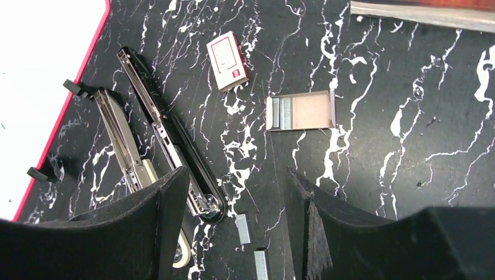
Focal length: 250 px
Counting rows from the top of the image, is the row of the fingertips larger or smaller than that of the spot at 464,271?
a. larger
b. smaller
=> b
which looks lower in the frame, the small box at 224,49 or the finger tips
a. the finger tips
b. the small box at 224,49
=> a
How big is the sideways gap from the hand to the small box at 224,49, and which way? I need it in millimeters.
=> 19 mm left
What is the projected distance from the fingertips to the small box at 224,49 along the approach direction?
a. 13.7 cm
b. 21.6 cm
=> b
